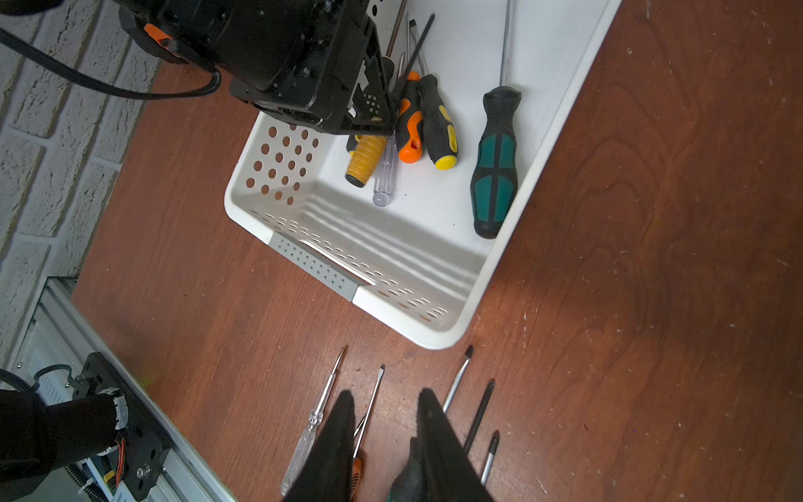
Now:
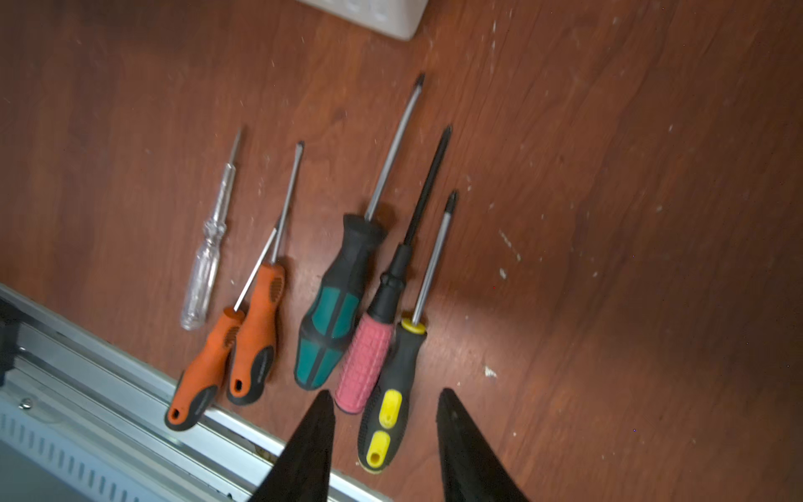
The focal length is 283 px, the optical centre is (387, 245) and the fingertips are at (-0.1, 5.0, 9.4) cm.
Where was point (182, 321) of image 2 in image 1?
[281, 485]
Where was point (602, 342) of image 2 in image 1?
out of view
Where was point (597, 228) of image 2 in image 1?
[624, 498]
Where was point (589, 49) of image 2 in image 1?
[599, 347]
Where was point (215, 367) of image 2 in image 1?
out of view
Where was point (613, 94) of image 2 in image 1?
[624, 385]
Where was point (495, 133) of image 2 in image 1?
[529, 393]
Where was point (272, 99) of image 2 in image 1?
[365, 332]
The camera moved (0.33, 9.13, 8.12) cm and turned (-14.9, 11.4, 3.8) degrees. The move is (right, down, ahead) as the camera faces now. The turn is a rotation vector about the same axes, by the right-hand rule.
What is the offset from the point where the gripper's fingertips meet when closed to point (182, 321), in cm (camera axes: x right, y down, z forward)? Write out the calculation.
In image 1: (281, 485)
Lens distortion: small, but non-square pixels can throw off triangulation
Depth by eye ≈ 18.7 cm
Right of the camera ≈ -13.5 cm
Down from the camera ≈ 4.7 cm
Offset = (right, down, depth) - fingertips = (-13.5, 4.7, 18.7) - (-0.1, 5.0, 9.4) = (-13.4, -0.3, 9.3) cm
If I closed now, would that point be between the fingertips? no
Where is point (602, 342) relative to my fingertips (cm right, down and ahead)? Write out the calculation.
In image 1: out of view, so can't triangulate
Depth by eye ≈ 15.2 cm
Right of the camera ≈ 11.6 cm
Down from the camera ≈ 4.9 cm
Offset = (right, down, depth) - fingertips = (11.6, 4.9, 15.2) - (-0.1, 5.0, 9.4) = (11.7, -0.1, 5.8) cm
If I closed now, would that point be between the fingertips? no
